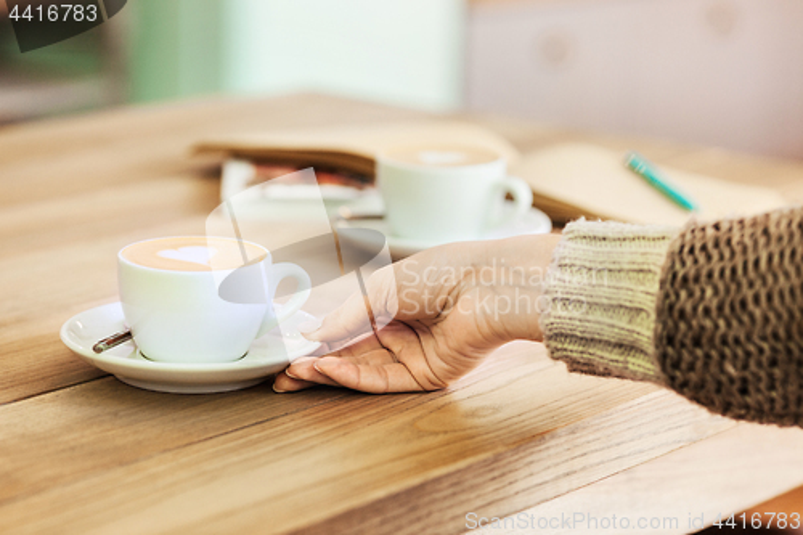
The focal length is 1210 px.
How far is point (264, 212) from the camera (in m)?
0.944
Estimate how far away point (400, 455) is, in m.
0.600
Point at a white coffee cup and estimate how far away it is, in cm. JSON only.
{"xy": [196, 299], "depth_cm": 63.1}
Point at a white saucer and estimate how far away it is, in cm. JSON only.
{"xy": [183, 373], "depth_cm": 62.5}
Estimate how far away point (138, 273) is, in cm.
63.2
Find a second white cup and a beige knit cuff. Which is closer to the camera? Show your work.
Second white cup: at (447, 191), depth ≈ 85.7 cm
Beige knit cuff: at (606, 298), depth ≈ 63.7 cm
Depths: 63.7 < 85.7
Answer: beige knit cuff
